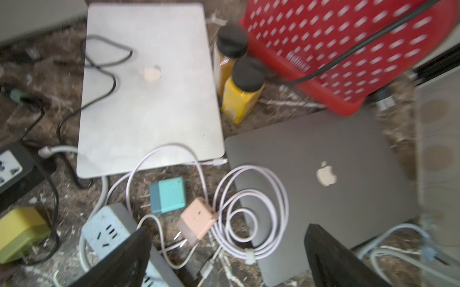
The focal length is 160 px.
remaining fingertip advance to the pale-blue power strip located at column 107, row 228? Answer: 2.8 inches.
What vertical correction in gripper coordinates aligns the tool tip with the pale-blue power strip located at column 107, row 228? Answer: Down 3.6 inches.
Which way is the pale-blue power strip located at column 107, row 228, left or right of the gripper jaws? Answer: Left.
